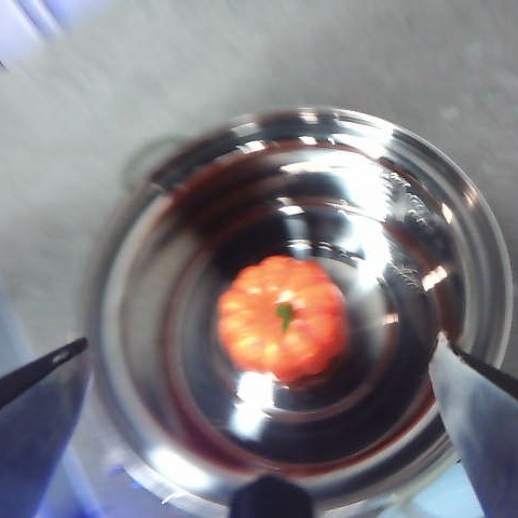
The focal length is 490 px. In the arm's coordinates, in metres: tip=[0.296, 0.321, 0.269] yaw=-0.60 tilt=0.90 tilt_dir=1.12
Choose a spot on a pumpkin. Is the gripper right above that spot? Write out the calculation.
Pumpkin: pixel (284, 317)
Where the gripper would land: (316, 456)
Gap right in the picture ≈ -0.011 m
Gap up in the picture ≈ 0.068 m
Picture right, in the arm's axes = (cos(yaw), sin(yaw)) = (cos(-0.60), sin(-0.60)) = (0.825, -0.565)
Picture up, in the arm's axes = (-sin(yaw), cos(yaw)) = (0.565, 0.825)
Move = gap right * picture right + gap up * picture up = -0.011 * (0.825, -0.565) + 0.068 * (0.565, 0.825) = (0.029, 0.062) m
New position = tip + move = (0.296, 0.321) + (0.029, 0.062) = (0.325, 0.383) m
Length of the move = sqrt(0.029^2 + 0.062^2) = 0.068 m
Lined up (within 0.02 m)? 0.068 >= 0.02, so no
